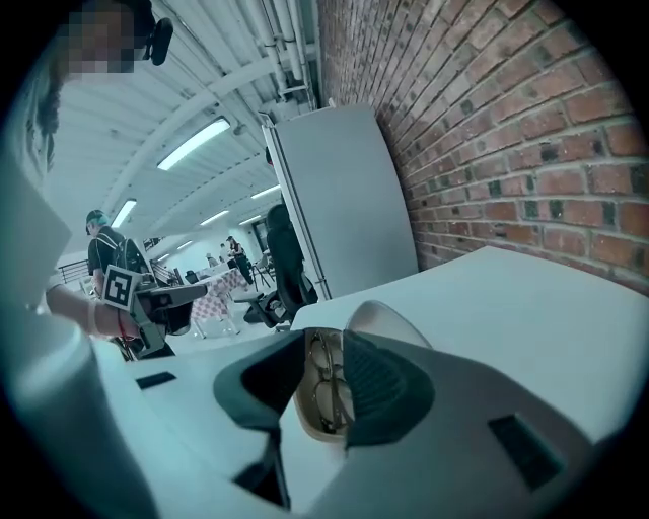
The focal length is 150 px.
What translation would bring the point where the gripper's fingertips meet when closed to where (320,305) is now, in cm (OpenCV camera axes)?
(0.0, 6.7, 27.4)

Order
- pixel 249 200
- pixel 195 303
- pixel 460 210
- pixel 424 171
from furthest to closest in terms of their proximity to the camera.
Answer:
pixel 249 200 > pixel 195 303 > pixel 424 171 > pixel 460 210

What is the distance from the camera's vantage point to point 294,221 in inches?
26.59

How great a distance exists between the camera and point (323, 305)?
377 mm

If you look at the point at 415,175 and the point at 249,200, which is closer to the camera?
the point at 415,175

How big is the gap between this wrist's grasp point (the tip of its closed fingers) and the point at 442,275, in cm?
35.3

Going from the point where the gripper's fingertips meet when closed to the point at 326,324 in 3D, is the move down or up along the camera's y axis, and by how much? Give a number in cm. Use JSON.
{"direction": "down", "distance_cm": 8.1}

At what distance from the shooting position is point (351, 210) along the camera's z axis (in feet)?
2.19

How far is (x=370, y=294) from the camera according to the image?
1.166 feet

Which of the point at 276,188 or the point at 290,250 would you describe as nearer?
the point at 290,250

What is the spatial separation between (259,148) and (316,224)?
9.988 feet

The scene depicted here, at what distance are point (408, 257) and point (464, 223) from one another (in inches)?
12.93

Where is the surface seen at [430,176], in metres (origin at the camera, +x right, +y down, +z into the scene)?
(0.424, -0.326, 0.493)

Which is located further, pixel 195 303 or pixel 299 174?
pixel 195 303

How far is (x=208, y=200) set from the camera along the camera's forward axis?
127.76 inches

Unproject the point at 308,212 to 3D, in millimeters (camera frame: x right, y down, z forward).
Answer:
(-68, -211, 676)

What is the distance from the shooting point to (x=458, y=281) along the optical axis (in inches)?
10.27

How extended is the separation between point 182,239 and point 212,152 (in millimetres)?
3110

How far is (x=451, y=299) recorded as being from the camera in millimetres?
224

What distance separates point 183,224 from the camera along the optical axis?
3.42 meters

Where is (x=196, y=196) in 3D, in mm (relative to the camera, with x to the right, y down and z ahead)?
(-3082, -1513, 2909)

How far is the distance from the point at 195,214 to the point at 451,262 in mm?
5140

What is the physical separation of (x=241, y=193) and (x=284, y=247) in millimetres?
3545

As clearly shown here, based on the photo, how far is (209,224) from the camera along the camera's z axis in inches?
145.18

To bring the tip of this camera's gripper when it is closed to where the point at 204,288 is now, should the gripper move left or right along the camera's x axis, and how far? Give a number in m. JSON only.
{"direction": "left", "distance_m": 0.227}

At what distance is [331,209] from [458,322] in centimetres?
61.4

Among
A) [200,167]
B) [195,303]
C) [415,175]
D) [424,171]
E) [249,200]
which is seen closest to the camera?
[424,171]
